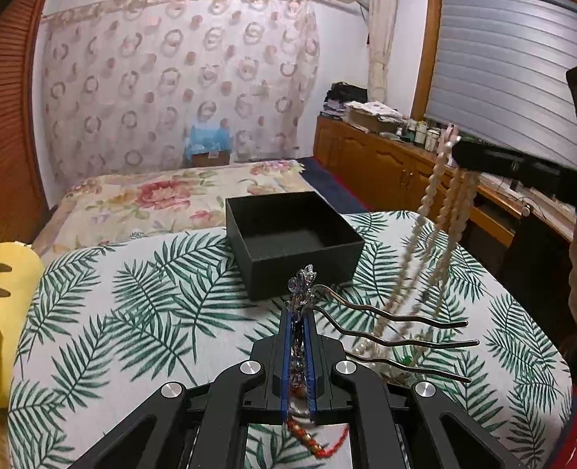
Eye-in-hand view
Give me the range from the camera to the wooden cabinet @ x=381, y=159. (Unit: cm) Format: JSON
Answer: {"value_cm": 161.0}
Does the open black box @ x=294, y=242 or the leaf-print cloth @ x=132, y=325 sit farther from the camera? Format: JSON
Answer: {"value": "open black box"}
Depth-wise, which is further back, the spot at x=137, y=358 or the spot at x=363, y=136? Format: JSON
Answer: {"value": "spot at x=363, y=136"}
